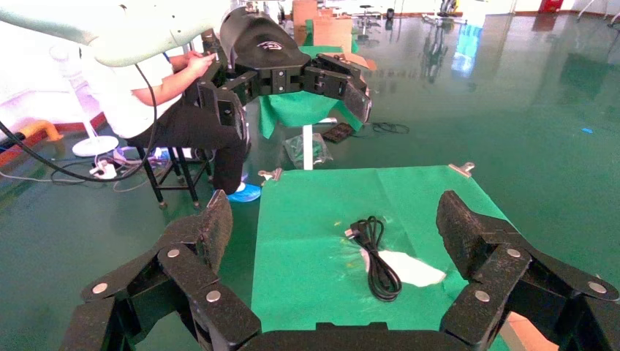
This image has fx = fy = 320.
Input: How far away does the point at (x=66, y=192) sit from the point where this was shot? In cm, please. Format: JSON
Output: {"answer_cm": 86.1}
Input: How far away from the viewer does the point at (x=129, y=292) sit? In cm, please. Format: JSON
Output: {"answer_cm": 8.8}
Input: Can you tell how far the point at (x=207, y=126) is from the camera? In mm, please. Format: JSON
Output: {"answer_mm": 746}
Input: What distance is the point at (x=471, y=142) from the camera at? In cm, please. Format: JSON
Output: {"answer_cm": 106.1}
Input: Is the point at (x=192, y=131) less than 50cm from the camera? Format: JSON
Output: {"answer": false}
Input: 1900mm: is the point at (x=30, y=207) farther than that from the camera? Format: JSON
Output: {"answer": false}
